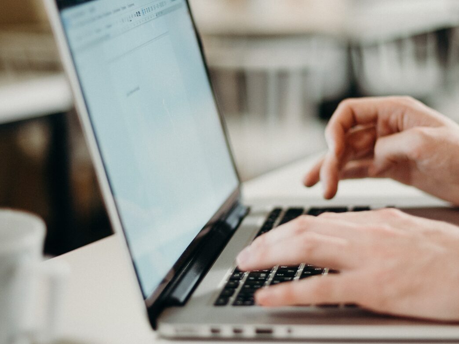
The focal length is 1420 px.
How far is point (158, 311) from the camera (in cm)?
86.5
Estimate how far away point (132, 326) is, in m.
0.89
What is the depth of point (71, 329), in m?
0.89
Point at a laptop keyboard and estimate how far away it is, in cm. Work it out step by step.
Location: (278, 273)
Opposite edges: (220, 306), (362, 206)
Apparent span = sqrt((362 - 220)^2 + (306 - 206)^2) = 174 px
Physical span ≈ 11.2 cm
Depth = focal length * physical span / apparent span = 1420 * 11.2 / 174 = 91.4 cm
